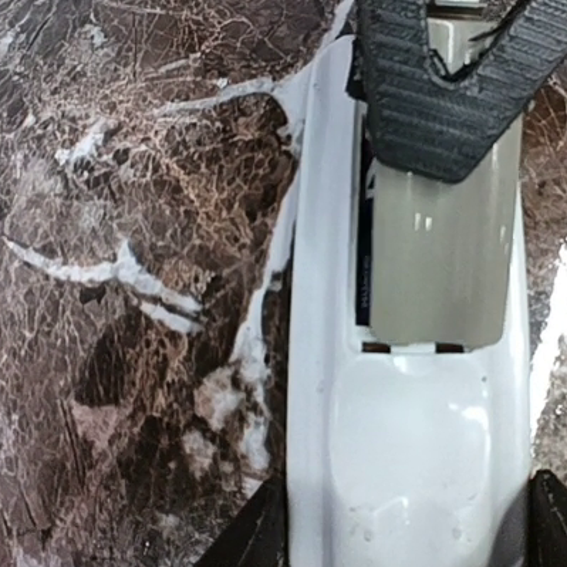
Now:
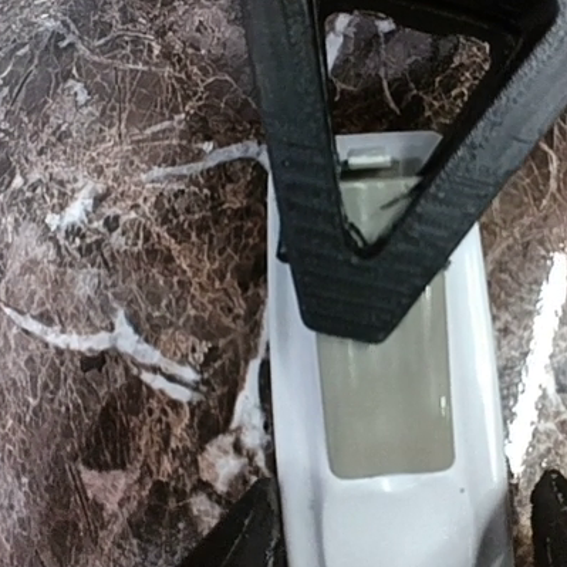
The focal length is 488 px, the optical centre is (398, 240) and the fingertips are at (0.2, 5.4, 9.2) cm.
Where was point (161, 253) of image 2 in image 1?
[169, 184]
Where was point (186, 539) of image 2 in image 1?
[176, 481]
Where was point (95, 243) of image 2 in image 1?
[103, 176]
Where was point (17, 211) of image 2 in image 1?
[27, 147]
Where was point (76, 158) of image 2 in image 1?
[89, 96]
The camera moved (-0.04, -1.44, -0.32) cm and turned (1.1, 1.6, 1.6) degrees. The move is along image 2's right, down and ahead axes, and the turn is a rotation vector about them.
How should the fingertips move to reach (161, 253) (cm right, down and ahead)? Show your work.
Same point in image 1: (169, 184)
Lens distortion: too large to triangulate
Depth by eye ≈ 12.1 cm
Right of the camera ≈ -6.4 cm
Down from the camera ≈ 0.4 cm
From the fingertips = (right, down, depth) - fingertips = (-6.4, 0.4, 12.1) - (0.2, 5.4, 9.2) = (-6.6, -5.0, 2.9) cm
Would the fingertips close on that exact spot? no
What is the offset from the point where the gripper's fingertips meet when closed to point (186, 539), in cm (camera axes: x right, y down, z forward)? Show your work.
Same point in image 1: (176, 481)
Lens distortion: too large to triangulate
Depth by eye ≈ 9.6 cm
Right of the camera ≈ -5.2 cm
Down from the camera ≈ 7.3 cm
From the fingertips = (right, down, depth) - fingertips = (-5.2, 7.3, 9.6) - (0.2, 5.4, 9.2) = (-5.4, 1.9, 0.4) cm
Would the fingertips close on that exact spot? no
